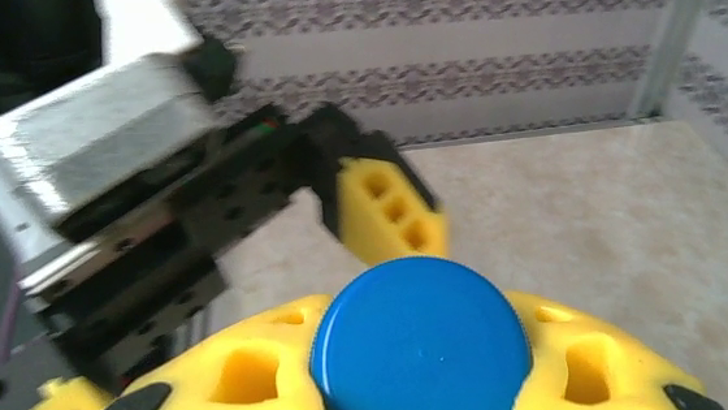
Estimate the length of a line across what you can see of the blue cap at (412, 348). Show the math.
Physical span ≈ 2.9 cm
Edges: (312, 348), (528, 348)
Apparent span = 528 - 312 = 216 px
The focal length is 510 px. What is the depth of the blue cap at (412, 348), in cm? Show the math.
Depth = focal length · physical span / apparent span = 510 · 2.9 / 216 = 6.8 cm
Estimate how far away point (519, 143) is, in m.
0.78
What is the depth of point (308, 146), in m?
0.20
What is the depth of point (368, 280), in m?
0.07
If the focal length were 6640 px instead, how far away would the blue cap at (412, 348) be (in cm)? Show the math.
Depth = focal length · physical span / apparent span = 6640 · 2.9 / 216 = 89.1 cm
